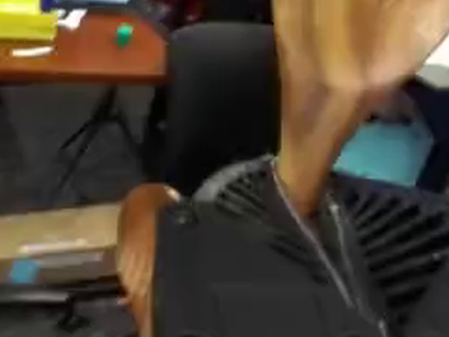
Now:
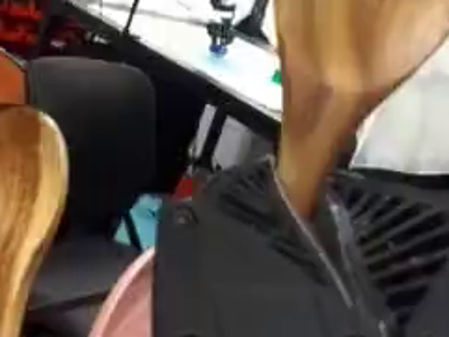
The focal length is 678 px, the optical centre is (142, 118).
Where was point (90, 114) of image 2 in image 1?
[224, 75]
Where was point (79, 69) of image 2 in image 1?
[213, 39]
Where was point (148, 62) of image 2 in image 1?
hidden
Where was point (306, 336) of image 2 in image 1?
on the gripper
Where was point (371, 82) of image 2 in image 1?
moved
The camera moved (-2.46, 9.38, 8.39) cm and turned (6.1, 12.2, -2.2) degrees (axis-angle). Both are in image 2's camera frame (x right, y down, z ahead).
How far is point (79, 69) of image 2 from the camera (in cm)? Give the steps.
In image 1: (213, 39)
Lens distortion: small
Corrected for the turn = (213, 39) rotated by (-6.1, -12.2, 2.2) degrees = (70, 112)
Disparity in y = 112 − 69 = 43 px
Pixels from centre = 112 − 118 = -6 px
Depth = (focal length × move down − pixels from centre × move ahead) ÷ disparity = (678 × 9.38 − (-6) × 8.39) ÷ 43 = (6359.64 − (-50.34)) ÷ 43 = 6409.98 ÷ 43 = 149.1 cm
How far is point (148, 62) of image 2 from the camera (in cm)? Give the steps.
In image 1: hidden, so can't triangulate
Estimated depth ≈ 209.2 cm
